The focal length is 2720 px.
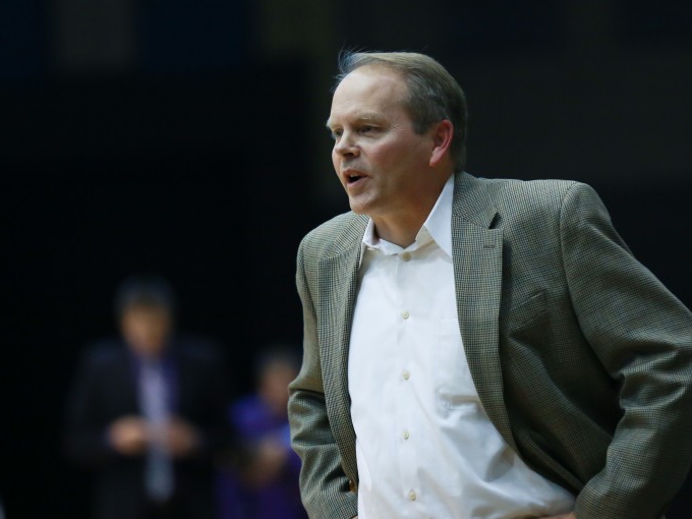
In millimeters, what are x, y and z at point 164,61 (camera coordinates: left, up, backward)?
(1298, 1414, -19416)

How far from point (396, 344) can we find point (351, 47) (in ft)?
39.9

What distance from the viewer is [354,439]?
5.61 metres

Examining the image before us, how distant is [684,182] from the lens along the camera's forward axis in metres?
17.0

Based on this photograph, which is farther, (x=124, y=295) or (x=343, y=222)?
(x=124, y=295)

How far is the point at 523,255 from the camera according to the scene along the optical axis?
5223mm

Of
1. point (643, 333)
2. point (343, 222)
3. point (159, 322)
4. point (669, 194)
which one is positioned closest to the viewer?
point (643, 333)

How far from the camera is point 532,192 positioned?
17.5 feet

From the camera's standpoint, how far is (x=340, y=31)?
18.2 metres

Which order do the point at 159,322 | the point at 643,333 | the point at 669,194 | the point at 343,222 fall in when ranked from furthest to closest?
1. the point at 669,194
2. the point at 159,322
3. the point at 343,222
4. the point at 643,333

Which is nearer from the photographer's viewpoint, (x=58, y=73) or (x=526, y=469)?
(x=526, y=469)

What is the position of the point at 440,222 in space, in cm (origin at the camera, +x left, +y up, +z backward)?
(-19, 7, -541)

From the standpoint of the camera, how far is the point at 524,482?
16.9ft

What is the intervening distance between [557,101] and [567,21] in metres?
0.52

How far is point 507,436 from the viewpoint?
16.7ft

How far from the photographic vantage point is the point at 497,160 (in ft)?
56.8

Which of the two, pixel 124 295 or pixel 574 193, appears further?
pixel 124 295

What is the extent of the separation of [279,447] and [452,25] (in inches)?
131

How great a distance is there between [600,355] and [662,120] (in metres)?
12.1

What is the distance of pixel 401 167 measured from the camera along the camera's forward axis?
5409mm

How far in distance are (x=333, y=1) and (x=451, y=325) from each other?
43.4 feet

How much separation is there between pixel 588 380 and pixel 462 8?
42.0ft

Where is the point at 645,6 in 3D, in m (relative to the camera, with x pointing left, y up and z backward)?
(-1.91, 1.61, -17.37)
